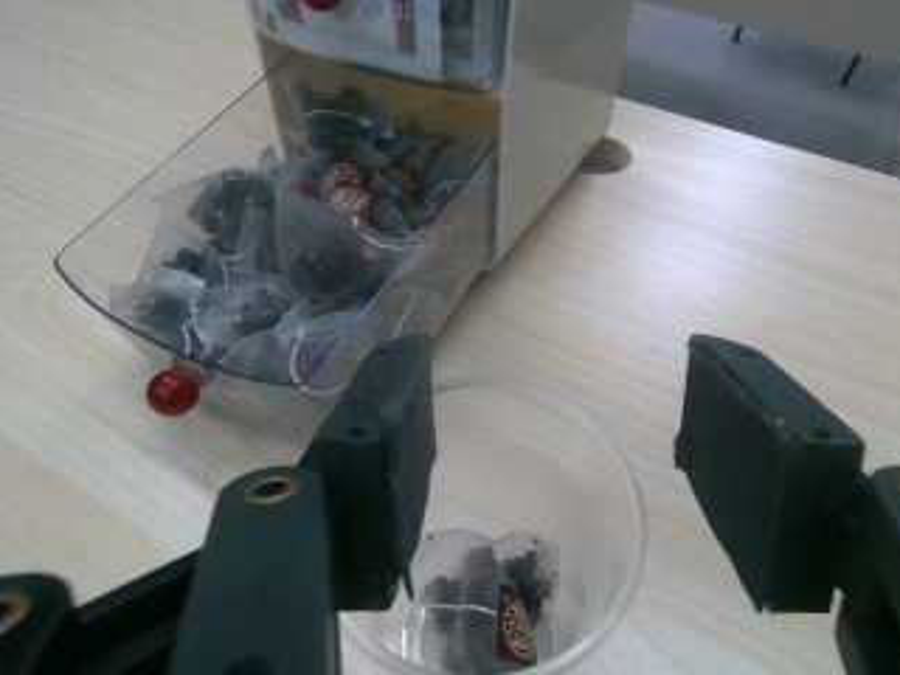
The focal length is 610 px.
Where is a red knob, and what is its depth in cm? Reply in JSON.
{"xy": [172, 392], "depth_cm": 21.7}
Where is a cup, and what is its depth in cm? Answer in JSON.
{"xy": [535, 479], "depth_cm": 24.0}
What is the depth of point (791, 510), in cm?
7.1
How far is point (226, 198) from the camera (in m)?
0.26
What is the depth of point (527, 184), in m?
0.29
